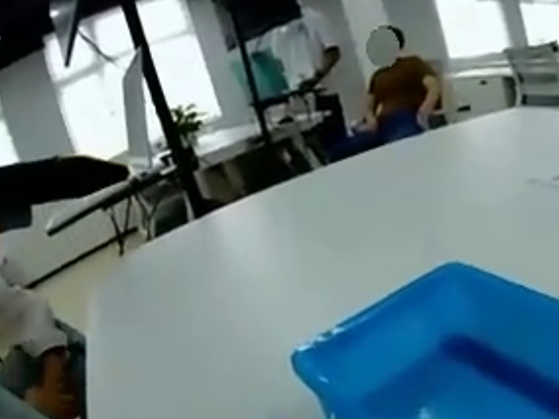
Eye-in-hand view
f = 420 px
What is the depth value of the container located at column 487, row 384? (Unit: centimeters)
19.7
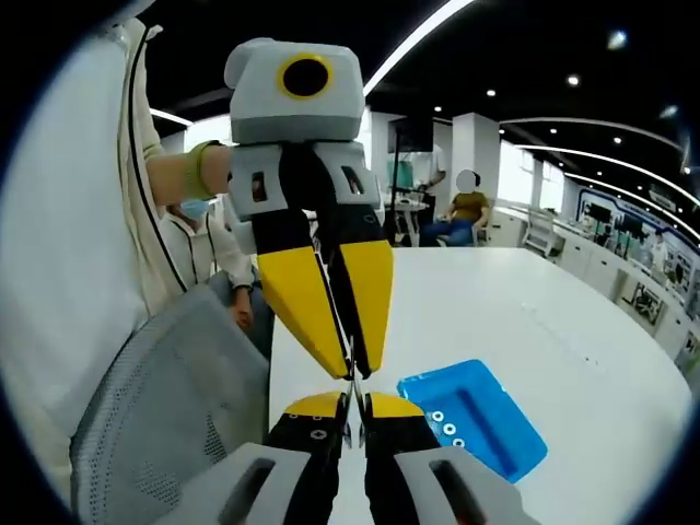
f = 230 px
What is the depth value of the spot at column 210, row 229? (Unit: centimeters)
83.8
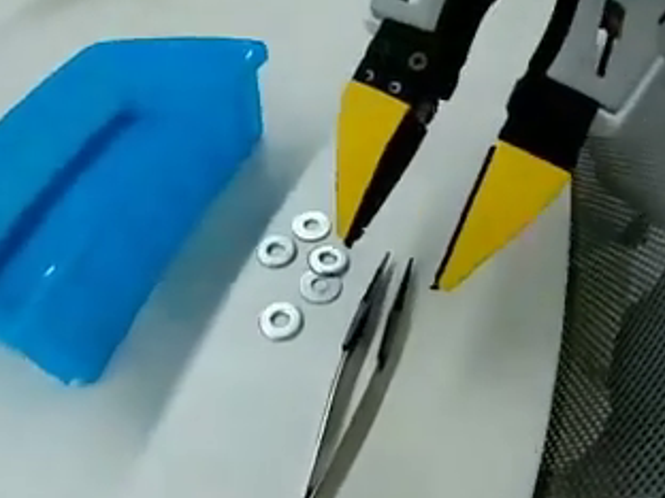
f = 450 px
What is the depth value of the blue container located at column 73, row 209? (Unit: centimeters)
20.4
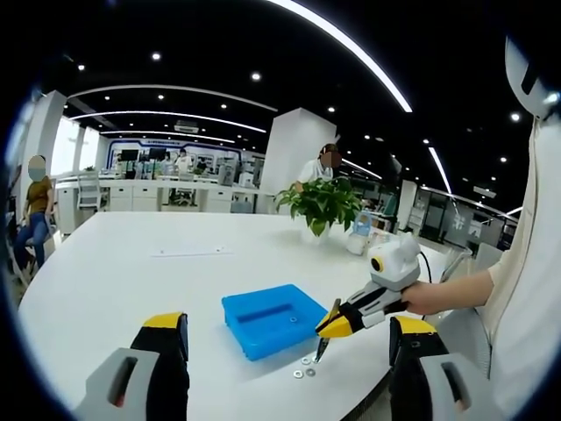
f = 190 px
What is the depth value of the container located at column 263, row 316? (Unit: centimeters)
34.5
